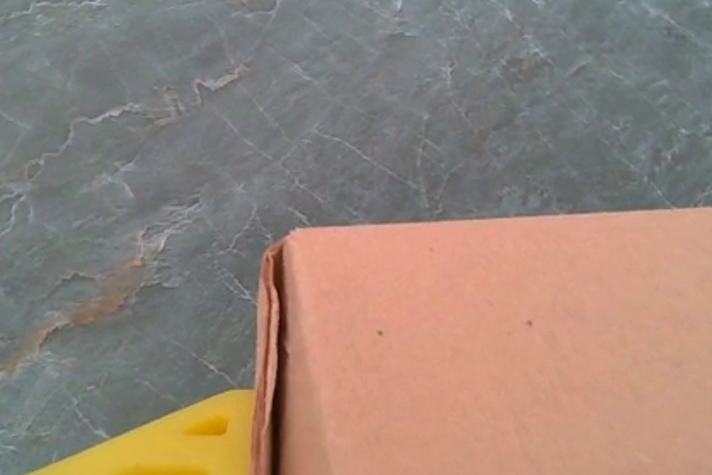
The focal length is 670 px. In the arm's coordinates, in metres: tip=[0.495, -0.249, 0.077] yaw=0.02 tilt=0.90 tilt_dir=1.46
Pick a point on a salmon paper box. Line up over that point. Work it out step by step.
Salmon paper box: at (486, 389)
Spot straight below the gripper: (279, 426)
Error right in the image ≈ 0.012 m
Error up in the image ≈ 0.000 m
Image right, in the arm's axes = (cos(yaw), sin(yaw)) = (cos(0.02), sin(0.02)) = (1.000, 0.020)
Image up, in the arm's axes = (-sin(yaw), cos(yaw)) = (-0.020, 1.000)
Move = error right · image right + error up · image up = 0.012 · (1.000, 0.020) + 0.000 · (-0.020, 1.000) = (0.012, 0.000) m
New position = tip + move = (0.495, -0.249) + (0.012, 0.000) = (0.507, -0.249) m
Length of the move = √(0.012² + 0.000²) = 0.012 m
Already lined up (within 0.02 m)? 0.012 < 0.02, so yes
